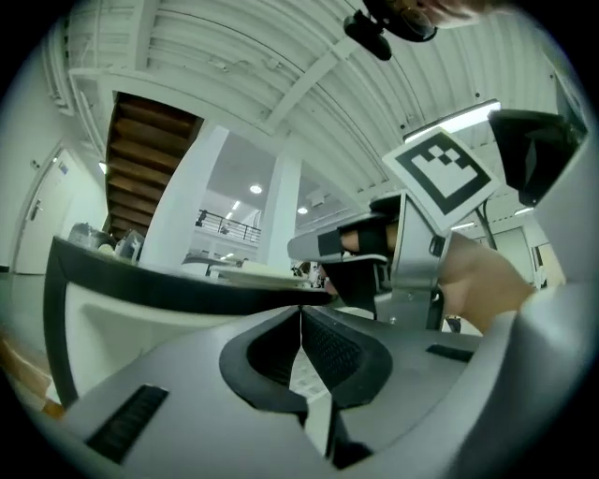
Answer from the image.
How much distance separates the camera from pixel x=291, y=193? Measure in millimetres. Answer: Approx. 1489 mm.
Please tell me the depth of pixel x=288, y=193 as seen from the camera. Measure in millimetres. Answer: Approx. 1461 mm.
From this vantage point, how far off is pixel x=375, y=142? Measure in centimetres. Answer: Approx. 172.7 cm.
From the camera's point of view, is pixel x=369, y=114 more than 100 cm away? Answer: Yes.
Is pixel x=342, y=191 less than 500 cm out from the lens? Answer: Yes.
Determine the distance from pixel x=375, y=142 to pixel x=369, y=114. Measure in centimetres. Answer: Approx. 46.3 cm.
